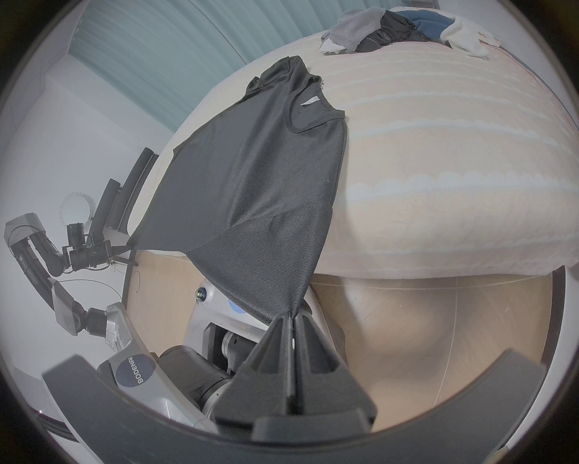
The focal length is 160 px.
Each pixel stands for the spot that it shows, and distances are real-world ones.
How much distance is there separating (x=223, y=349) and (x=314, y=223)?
0.49 m

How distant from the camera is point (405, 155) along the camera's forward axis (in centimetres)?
11.7

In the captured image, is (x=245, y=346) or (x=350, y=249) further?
(x=245, y=346)

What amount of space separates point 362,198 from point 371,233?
1.32 inches

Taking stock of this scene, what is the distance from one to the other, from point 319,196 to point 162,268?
5.153 feet

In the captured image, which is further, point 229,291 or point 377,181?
point 229,291

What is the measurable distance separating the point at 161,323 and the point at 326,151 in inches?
60.33

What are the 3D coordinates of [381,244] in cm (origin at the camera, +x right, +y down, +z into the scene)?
(9.1, 1.2, 14.0)

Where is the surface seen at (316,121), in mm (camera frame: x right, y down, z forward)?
(36, -149, 183)

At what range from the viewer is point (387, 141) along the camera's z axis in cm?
13.0

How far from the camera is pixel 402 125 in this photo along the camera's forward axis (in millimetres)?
126

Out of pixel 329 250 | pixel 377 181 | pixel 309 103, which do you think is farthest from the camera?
pixel 309 103

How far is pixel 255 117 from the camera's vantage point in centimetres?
26.5

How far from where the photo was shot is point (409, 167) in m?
0.11

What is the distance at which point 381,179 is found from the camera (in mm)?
125

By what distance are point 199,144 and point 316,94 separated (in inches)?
13.52

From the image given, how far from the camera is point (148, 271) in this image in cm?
129.7

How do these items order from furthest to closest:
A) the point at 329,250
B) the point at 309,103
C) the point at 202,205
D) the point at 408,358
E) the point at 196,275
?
the point at 196,275 > the point at 408,358 > the point at 202,205 > the point at 309,103 > the point at 329,250

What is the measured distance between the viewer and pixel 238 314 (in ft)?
1.11

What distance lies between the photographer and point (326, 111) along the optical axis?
184 mm

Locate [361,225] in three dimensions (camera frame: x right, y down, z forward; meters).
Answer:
(0.067, -0.006, 0.136)

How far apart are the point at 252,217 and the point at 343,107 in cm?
19.9

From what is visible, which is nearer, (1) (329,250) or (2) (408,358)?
(1) (329,250)
